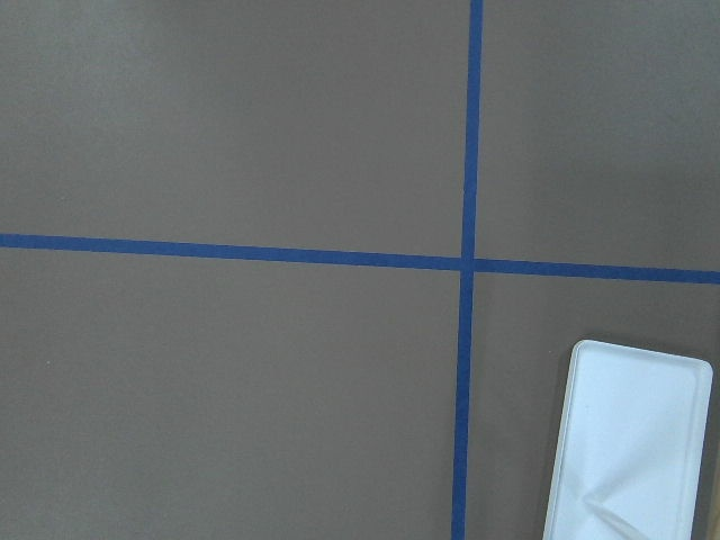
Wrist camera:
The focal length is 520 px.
- How far off is the spot at pixel (142, 161) from whoever took this picture?
- 39.5 cm.
- How far off is the spot at pixel (405, 188) from whoever took this picture?
- 40.1 cm.
- How far off is the spot at pixel (152, 367) from whoever took this picture?
- 38.7 cm.
- How far off is the spot at pixel (711, 505) from whoever took this picture?
- 39.4 cm.
- How far off is the spot at pixel (352, 462) from whoever took this picture?
- 38.8 cm.
- How far off is the spot at pixel (628, 186) from whoever took this picture?
- 40.6 cm.
- What distance separates the spot at pixel (510, 316) from the camera?
- 39.8 cm.
- how far away is the spot at pixel (152, 367) from the spot at pixel (405, 188)
- 23.2 cm.
